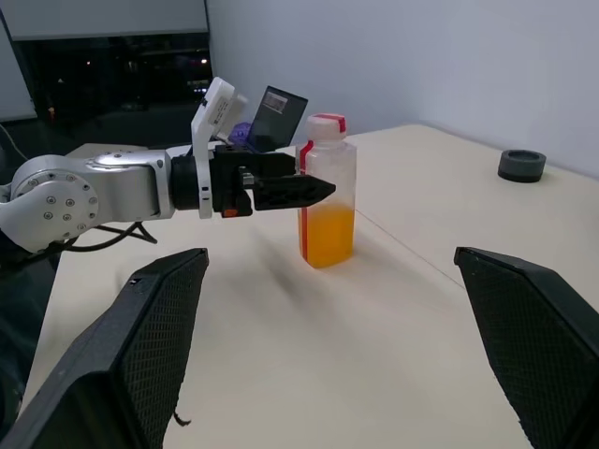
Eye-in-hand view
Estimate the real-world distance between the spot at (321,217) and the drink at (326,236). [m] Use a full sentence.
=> The distance from the spot at (321,217) to the drink at (326,236) is 0.024 metres.
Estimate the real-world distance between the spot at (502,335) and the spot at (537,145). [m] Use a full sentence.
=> The distance from the spot at (502,335) to the spot at (537,145) is 0.676 metres.
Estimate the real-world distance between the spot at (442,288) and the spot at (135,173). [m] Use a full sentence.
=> The distance from the spot at (442,288) to the spot at (135,173) is 0.302 metres.
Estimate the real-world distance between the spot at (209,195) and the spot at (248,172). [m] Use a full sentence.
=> The distance from the spot at (209,195) to the spot at (248,172) is 0.039 metres.
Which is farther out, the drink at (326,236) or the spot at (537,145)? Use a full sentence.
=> Of the drink at (326,236) and the spot at (537,145), the more distant from the viewpoint is the spot at (537,145).
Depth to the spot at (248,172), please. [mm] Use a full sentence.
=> Looking through the camera, the spot at (248,172) is about 315 millimetres away.
